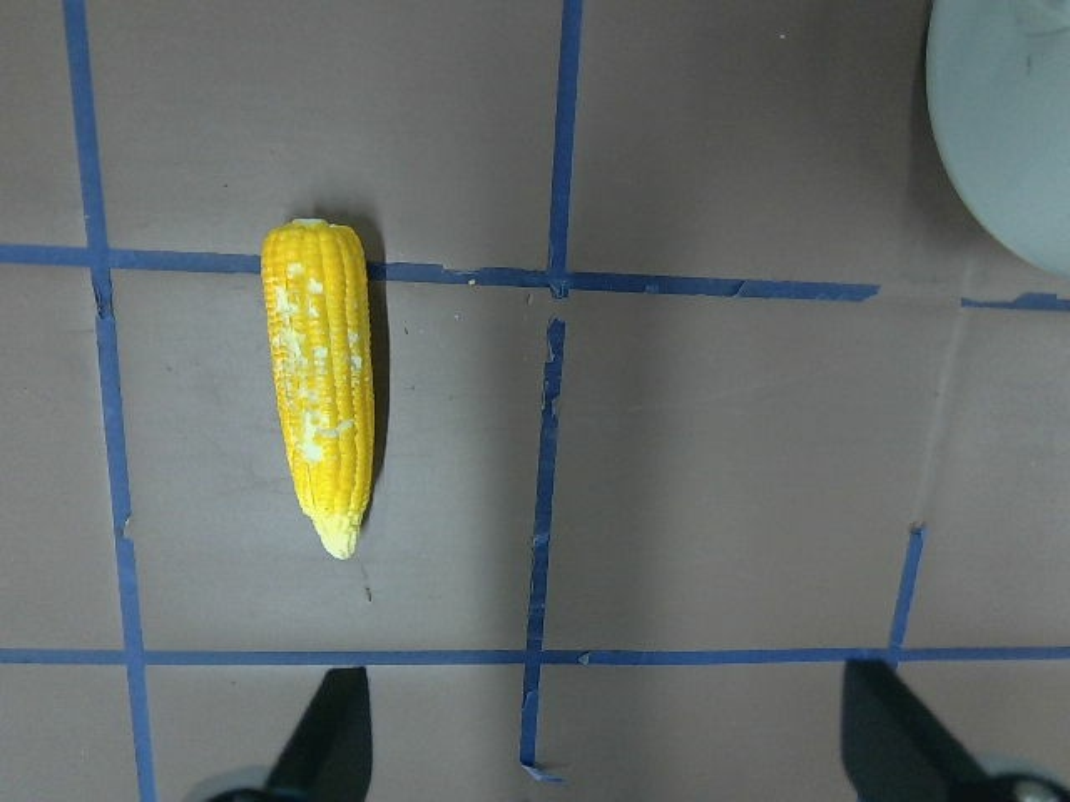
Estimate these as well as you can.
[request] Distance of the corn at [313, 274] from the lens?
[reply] 36.7 cm
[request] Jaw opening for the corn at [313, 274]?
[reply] 4.7 cm
